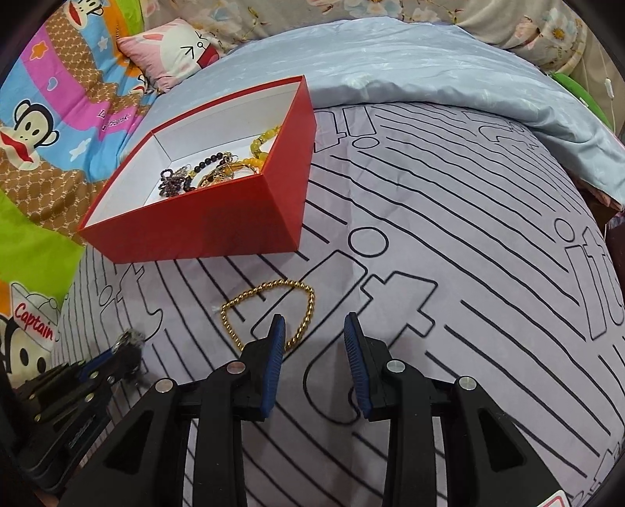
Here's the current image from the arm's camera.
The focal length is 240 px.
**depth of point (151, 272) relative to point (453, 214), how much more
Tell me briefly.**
Around 3.7 cm deeper.

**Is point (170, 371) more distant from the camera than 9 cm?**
Yes.

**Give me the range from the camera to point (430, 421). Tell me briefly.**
Its depth is about 5.1 cm.

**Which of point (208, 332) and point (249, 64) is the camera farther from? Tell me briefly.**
My answer is point (249, 64).

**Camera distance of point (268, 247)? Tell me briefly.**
Close to 15.8 cm.

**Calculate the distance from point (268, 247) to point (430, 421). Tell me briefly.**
Approximately 13.6 cm.

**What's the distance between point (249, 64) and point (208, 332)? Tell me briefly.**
Roughly 61.1 cm in a straight line.

